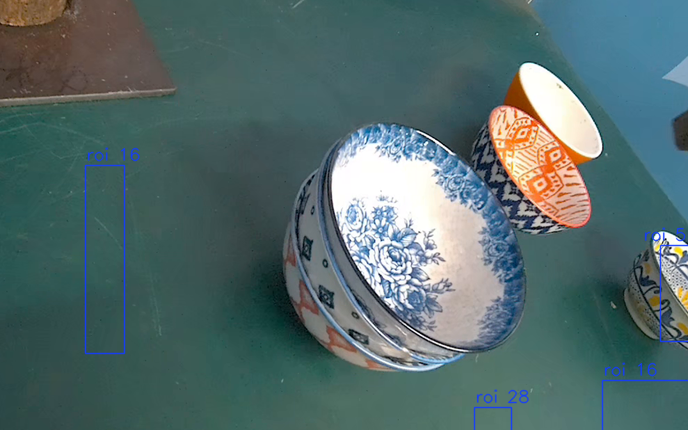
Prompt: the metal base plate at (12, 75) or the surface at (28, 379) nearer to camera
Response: surface at (28, 379)

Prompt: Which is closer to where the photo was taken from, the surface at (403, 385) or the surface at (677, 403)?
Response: surface at (403, 385)

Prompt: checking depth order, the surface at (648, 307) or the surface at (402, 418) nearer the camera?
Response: surface at (402, 418)

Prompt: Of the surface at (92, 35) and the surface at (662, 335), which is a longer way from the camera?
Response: surface at (662, 335)

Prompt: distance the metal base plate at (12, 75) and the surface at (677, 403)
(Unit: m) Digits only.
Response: 0.555

